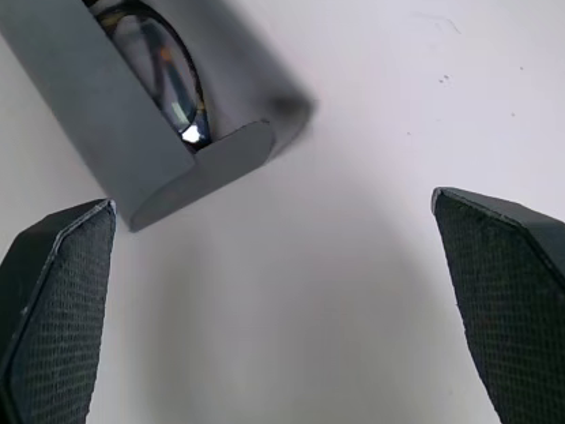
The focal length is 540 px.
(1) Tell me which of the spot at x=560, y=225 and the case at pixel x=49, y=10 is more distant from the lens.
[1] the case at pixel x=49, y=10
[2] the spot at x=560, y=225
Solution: 1
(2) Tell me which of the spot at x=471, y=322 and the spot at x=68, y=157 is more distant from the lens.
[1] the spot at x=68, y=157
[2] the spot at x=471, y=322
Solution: 1
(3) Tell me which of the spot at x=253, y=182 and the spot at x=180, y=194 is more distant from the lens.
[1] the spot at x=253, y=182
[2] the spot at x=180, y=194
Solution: 1
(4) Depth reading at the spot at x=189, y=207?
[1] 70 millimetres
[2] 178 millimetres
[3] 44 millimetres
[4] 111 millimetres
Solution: 2
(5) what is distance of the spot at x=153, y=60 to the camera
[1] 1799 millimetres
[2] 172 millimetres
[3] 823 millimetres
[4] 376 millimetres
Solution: 2
